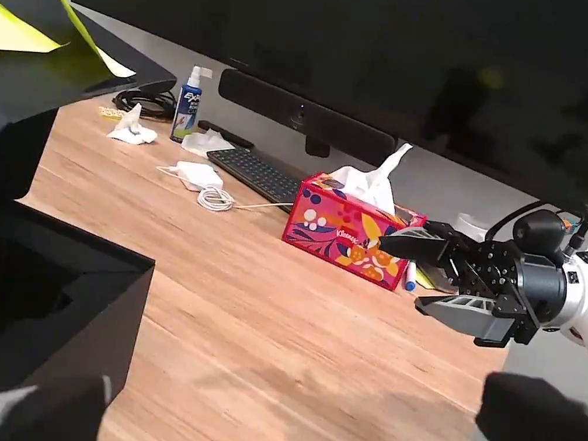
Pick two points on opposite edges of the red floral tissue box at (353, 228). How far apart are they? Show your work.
Actual size ≈ 12.2 cm
Endpoints: (338, 264), (364, 203)
Size in the image = √((364 - 338)² + (264 - 203)²) = 66 px
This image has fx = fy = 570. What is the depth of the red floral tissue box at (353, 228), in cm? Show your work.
Depth = focal length · actual size / size in the image = 570 · 12.2 / 66 = 105.4 cm
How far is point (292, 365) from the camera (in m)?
0.711
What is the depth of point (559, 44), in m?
1.046
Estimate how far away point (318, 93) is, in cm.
129.7
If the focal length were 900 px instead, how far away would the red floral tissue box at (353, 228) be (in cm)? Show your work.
Depth = focal length · actual size / size in the image = 900 · 12.2 / 66 = 166.4 cm
